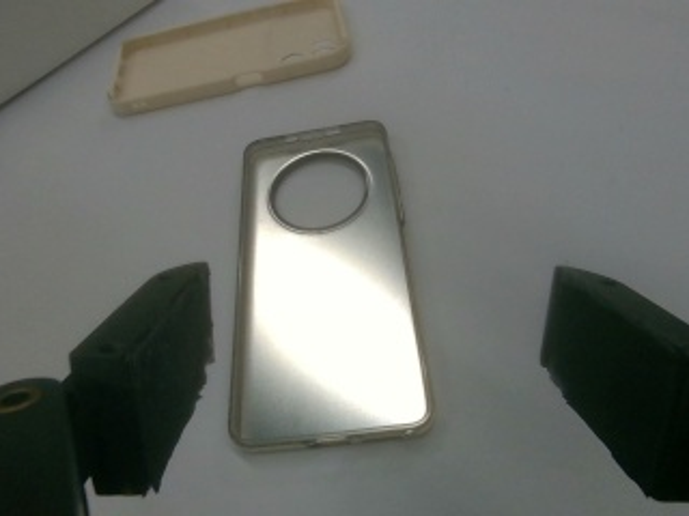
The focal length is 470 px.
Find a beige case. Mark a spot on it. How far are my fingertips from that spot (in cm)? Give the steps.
Where the fingertips would meet: at (372, 284), depth ≈ 11.2 cm
Beige case: at (274, 44), depth ≈ 32.4 cm
Ahead = object depth - fingertip depth = 32.4 - 11.2 = 21.2 cm
Right of the fingertips ≈ -5.1 cm
Down from the fingertips ≈ -15.5 cm
Distance = √(ahead² + right² + down²) = √(21.2² + (-5.1)² + (-15.5)²) = 26.8 cm
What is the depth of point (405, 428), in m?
0.171
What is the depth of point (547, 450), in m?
0.159
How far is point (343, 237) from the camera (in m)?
0.227
